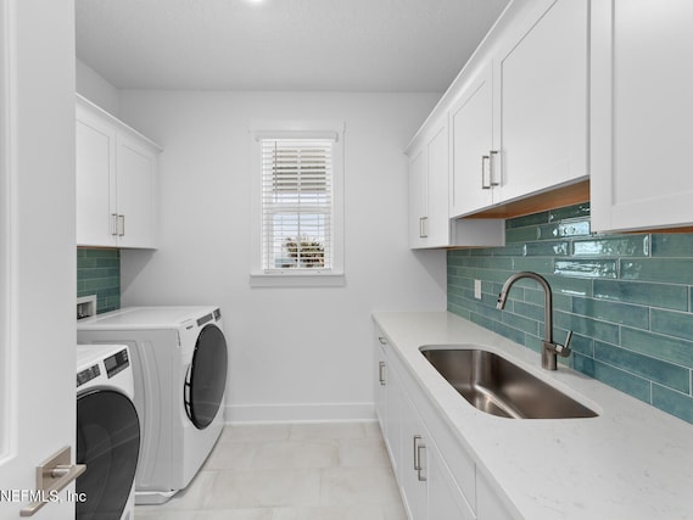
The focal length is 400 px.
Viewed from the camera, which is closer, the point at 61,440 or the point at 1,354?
the point at 1,354

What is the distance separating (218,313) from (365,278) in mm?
1109

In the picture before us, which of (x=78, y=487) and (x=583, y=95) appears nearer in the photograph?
(x=583, y=95)

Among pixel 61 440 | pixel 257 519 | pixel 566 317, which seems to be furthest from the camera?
pixel 257 519

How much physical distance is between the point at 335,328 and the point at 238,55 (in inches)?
77.3

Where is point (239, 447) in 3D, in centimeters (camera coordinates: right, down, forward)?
(-71, 124, 263)

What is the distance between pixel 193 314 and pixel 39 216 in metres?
1.87

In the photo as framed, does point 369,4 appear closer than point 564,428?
No

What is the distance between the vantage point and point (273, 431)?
9.39ft

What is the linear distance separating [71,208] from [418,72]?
2.49 metres

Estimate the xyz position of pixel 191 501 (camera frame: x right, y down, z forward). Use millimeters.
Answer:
(-812, 1264, 2082)

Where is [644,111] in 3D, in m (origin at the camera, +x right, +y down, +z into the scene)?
(0.60, -0.30, 0.82)

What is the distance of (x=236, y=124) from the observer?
296 centimetres

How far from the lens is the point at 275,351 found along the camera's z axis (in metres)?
3.01

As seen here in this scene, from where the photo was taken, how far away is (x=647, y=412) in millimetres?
1126

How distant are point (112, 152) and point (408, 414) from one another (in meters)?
2.17

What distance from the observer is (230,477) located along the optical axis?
2284 millimetres

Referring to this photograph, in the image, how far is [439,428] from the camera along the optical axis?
1241 mm

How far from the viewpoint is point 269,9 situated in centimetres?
199

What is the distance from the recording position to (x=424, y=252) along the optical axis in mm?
3079

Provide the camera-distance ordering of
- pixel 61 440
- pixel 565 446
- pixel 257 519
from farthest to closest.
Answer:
pixel 257 519, pixel 565 446, pixel 61 440

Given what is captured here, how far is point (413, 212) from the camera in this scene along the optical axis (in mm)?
2901

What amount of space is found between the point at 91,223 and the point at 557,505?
233cm
